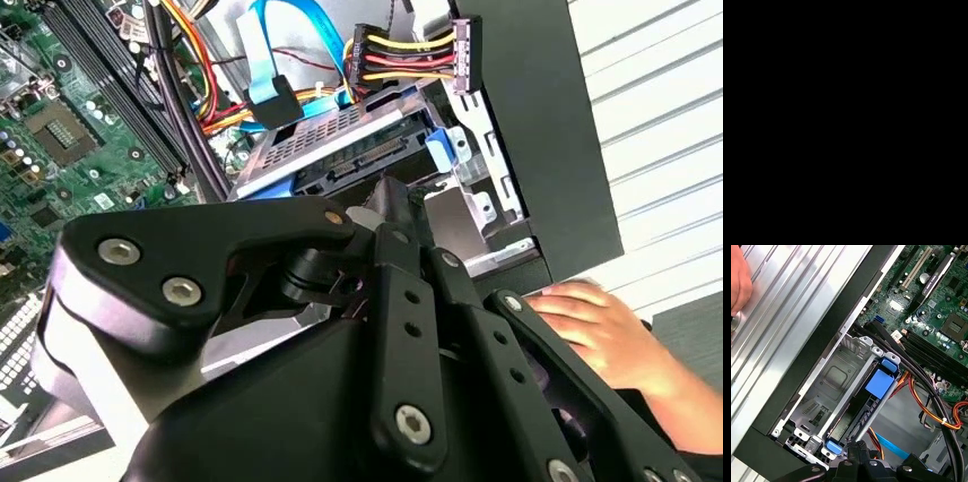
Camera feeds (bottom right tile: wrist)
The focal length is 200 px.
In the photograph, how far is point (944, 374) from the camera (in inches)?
13.37

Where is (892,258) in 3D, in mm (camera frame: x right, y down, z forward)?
(45, -109, 204)

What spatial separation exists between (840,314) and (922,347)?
0.664 ft

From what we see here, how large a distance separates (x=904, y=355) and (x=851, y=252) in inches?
9.25

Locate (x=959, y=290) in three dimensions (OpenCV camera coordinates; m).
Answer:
(0.196, -0.130, 0.349)

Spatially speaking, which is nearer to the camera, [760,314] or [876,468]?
[876,468]

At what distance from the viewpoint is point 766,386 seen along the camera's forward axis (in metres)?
0.366

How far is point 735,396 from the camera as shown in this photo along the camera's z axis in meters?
0.366

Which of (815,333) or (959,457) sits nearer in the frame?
(815,333)

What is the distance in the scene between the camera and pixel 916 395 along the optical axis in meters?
0.277

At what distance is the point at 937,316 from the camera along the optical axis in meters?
0.347

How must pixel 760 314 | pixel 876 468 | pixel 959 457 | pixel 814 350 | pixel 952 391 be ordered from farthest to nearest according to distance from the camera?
pixel 760 314
pixel 952 391
pixel 959 457
pixel 814 350
pixel 876 468

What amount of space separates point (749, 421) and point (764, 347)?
0.473 ft

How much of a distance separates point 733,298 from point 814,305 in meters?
0.139

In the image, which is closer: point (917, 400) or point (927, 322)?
point (917, 400)

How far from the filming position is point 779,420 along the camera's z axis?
0.196m

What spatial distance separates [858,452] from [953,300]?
1.086ft

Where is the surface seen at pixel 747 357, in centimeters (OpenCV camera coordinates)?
(-19.6, -1.2, 36.9)

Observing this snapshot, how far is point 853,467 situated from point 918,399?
7.60 inches

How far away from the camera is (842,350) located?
36.3 centimetres

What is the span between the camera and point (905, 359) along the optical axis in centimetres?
27.8

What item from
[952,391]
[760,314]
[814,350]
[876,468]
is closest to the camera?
[876,468]

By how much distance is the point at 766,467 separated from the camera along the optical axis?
0.622 ft
